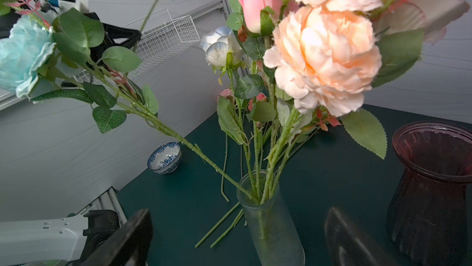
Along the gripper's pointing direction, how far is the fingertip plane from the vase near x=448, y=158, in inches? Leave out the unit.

6.7

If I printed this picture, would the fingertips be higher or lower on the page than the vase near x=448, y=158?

lower

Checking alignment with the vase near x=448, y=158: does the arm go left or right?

right

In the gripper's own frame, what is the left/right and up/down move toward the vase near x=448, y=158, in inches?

11.7 to the right, then 4.2 down

